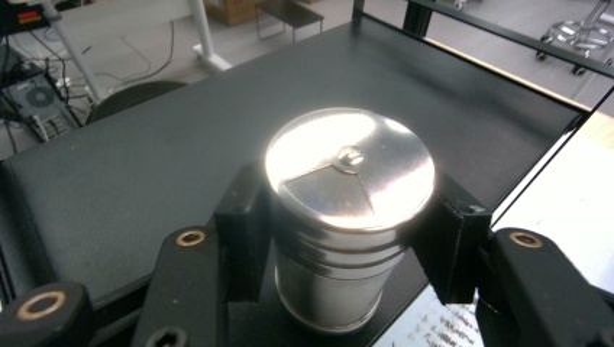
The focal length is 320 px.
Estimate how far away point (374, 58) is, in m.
0.257
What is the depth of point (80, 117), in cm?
142.5
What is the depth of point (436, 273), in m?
0.082
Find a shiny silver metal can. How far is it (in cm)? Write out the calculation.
Pixel: (351, 169)
Endpoints: (273, 189), (405, 248)
Size in the image = sqrt((405 - 273)^2 + (248 - 189)^2) = 145 px
Actual size ≈ 2.9 cm
Depth = focal length * actual size / size in the image = 320 * 2.9 / 145 = 6.4 cm
